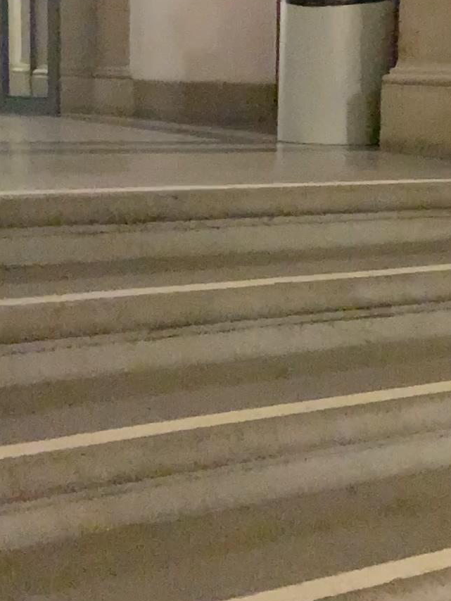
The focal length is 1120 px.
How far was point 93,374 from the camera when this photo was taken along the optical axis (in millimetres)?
1949

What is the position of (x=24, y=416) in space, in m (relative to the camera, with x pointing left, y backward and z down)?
(0.32, -1.84, 0.18)

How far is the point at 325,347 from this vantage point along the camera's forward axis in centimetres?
219

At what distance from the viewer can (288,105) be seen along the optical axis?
4309 mm

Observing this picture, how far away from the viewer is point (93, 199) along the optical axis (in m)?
2.39

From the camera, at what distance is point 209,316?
2.20 m

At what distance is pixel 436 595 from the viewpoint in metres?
1.71

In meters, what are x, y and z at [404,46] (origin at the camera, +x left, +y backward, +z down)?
(-0.61, -3.72, -0.86)

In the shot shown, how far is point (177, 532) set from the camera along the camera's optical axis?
1.80 metres

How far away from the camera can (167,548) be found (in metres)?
1.75

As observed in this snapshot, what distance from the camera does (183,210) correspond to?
247cm
